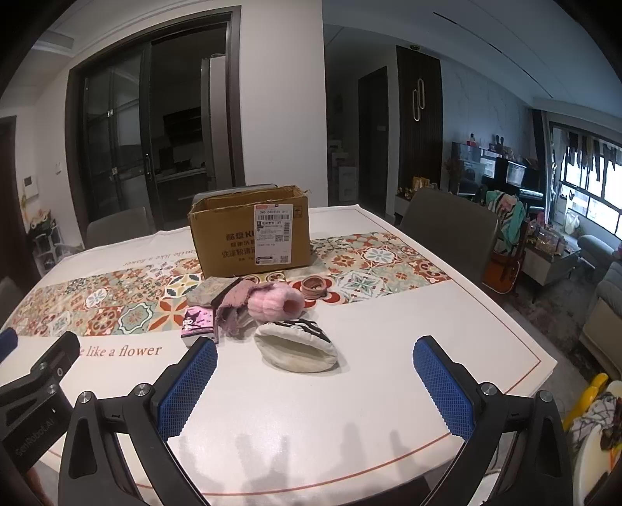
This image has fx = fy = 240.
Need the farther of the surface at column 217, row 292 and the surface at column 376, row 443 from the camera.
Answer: The surface at column 217, row 292
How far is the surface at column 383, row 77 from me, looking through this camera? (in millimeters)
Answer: 2237 mm
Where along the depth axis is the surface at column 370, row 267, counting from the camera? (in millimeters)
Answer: 502 mm
